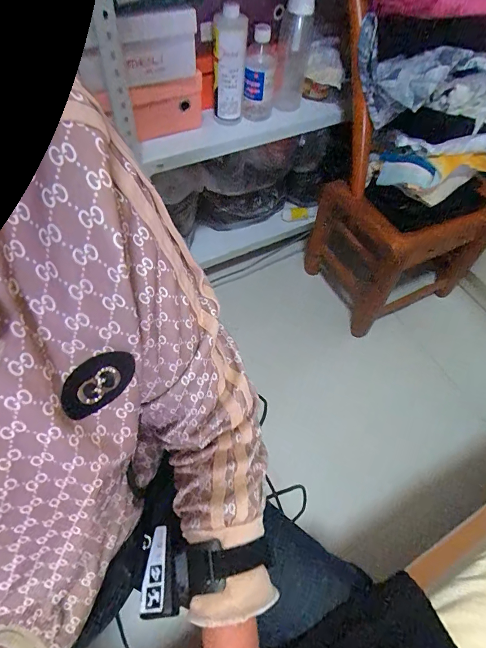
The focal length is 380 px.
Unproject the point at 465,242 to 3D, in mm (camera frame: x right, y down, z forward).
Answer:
(583, -213, 982)

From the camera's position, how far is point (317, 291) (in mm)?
1216

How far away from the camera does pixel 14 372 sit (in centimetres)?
14.9

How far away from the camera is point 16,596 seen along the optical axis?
22.0cm

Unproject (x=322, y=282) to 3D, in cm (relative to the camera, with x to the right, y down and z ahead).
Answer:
(24.9, -12.9, 117.2)

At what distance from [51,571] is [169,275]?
195 mm

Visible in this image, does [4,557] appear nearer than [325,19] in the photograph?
Yes

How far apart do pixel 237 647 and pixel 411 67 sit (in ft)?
2.48

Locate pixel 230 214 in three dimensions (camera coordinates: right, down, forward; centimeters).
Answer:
(-3.4, -30.9, 106.5)

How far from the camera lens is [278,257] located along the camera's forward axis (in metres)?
1.26

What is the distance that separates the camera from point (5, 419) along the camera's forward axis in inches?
6.03

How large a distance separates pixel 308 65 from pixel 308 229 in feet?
1.42

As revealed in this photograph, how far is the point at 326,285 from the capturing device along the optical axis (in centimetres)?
116.2

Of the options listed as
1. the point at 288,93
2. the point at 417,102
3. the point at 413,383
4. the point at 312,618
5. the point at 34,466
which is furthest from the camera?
the point at 413,383

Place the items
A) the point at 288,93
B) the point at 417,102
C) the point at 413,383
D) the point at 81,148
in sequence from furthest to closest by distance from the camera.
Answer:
1. the point at 413,383
2. the point at 288,93
3. the point at 417,102
4. the point at 81,148

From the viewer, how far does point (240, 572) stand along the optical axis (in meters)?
0.29

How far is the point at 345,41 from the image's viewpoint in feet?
2.32

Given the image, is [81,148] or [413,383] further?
[413,383]

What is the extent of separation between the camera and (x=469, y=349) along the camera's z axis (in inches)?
48.32

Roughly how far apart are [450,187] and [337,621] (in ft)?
2.89

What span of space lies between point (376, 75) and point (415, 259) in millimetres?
467

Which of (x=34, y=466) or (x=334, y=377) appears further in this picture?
(x=334, y=377)

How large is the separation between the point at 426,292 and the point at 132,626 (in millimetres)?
1071
